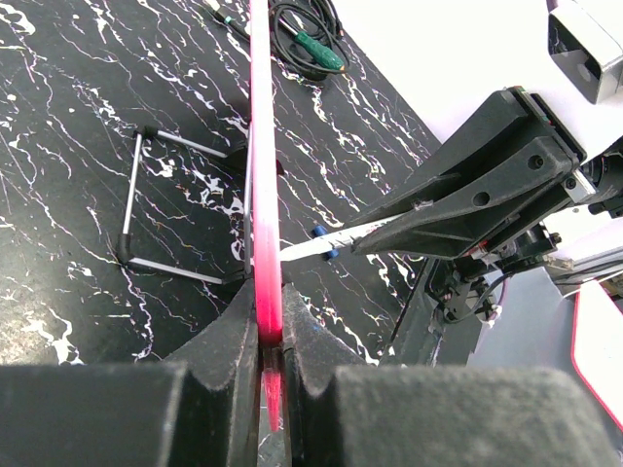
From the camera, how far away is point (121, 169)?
15.24 inches

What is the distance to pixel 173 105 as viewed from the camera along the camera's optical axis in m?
0.461

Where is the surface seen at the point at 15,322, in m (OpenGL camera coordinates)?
(-0.215, -0.065, -0.285)

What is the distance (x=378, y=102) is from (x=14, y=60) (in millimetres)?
553

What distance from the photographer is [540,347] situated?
0.731 meters

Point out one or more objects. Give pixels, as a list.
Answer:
- wire stand (154,199)

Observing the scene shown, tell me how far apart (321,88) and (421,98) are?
263 mm

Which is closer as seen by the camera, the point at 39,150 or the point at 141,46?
the point at 39,150

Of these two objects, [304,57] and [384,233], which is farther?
[304,57]

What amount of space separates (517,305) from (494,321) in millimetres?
94

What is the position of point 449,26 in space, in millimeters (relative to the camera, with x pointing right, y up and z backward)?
(235, 356, -743)

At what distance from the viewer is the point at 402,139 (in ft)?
2.450

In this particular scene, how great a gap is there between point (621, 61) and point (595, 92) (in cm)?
2.2

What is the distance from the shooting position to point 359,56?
77.8 centimetres

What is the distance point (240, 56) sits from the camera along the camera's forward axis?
0.569m

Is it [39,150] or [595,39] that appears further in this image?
[39,150]

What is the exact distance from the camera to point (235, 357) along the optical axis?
0.079 meters

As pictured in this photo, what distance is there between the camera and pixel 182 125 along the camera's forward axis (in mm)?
456
